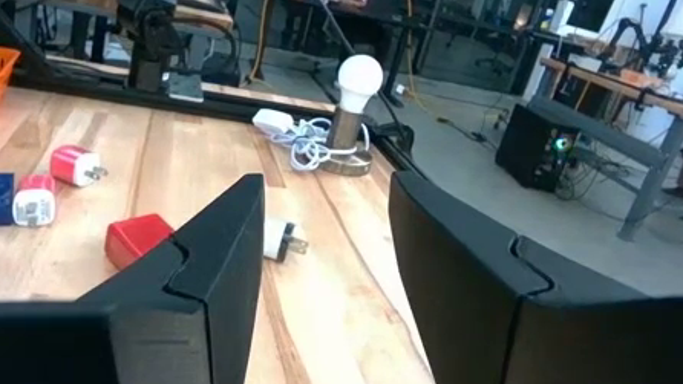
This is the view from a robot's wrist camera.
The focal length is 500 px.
the red plug at [74, 164] size along longest axis (cm): 5.2
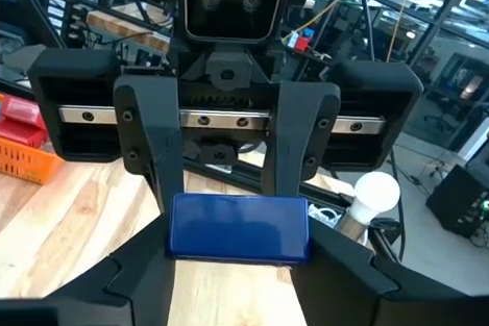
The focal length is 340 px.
the blue block at [229, 228] size along longest axis (cm): 3.8
